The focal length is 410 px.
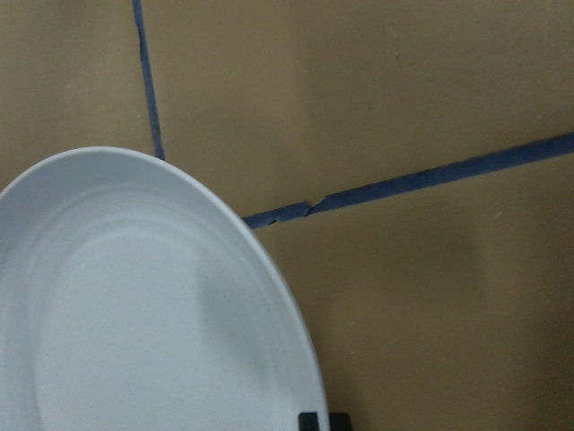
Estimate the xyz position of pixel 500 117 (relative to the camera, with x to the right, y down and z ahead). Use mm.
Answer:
(112, -51, 218)

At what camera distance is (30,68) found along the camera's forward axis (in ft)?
1.478

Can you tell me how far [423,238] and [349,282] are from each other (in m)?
0.054

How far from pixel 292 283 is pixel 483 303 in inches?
4.60

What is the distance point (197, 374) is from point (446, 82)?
0.202 meters

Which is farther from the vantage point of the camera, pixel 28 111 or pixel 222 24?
pixel 28 111

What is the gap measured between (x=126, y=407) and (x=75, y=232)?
9.1 centimetres

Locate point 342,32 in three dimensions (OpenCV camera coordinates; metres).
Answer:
(0.035, -0.116, 0.265)

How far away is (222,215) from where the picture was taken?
0.171 meters

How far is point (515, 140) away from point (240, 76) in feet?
0.617

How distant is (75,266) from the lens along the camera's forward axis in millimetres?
215

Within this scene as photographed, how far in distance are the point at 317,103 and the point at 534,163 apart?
13.1 cm

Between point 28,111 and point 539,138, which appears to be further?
point 28,111

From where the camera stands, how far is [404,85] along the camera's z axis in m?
0.244

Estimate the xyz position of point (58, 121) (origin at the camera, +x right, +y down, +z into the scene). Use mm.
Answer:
(-233, -94, 420)

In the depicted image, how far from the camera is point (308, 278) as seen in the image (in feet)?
0.897

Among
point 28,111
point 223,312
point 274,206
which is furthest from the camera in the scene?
point 28,111

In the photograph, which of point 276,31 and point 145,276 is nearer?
point 145,276

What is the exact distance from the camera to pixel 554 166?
0.205 meters

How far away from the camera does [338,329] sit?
0.861 ft

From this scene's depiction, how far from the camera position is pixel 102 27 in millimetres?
389

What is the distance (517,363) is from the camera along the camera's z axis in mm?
212

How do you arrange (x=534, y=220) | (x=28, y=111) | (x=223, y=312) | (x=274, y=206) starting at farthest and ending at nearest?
(x=28, y=111)
(x=274, y=206)
(x=534, y=220)
(x=223, y=312)
